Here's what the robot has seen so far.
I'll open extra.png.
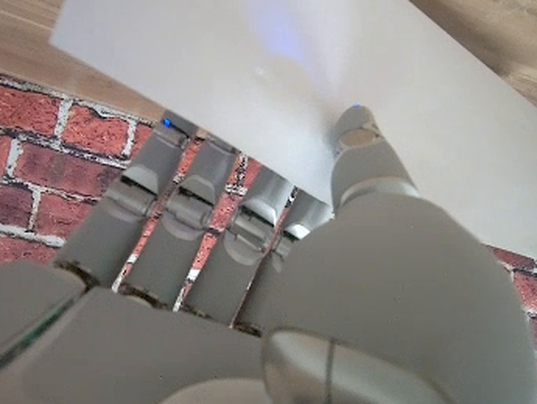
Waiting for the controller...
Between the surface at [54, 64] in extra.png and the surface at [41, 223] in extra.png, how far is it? About 21.0 cm.
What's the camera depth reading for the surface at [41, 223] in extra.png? About 49.2 cm.
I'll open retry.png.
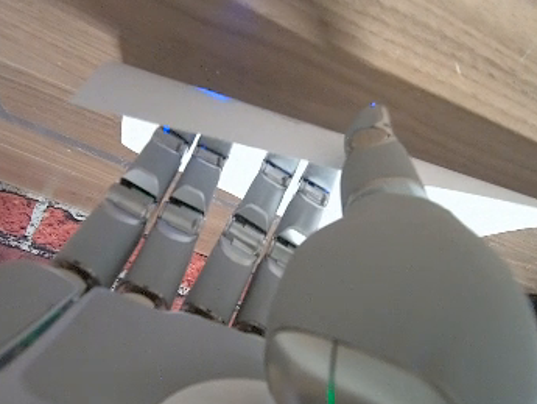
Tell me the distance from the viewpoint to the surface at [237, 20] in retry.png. About 16.2 cm.
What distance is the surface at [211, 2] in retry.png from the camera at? About 15.6 cm.
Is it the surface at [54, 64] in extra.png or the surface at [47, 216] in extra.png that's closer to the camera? The surface at [54, 64] in extra.png.
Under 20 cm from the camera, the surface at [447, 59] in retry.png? Yes.
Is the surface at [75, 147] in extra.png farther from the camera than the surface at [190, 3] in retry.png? Yes.
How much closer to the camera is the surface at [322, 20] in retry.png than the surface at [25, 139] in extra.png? 35.0 cm.
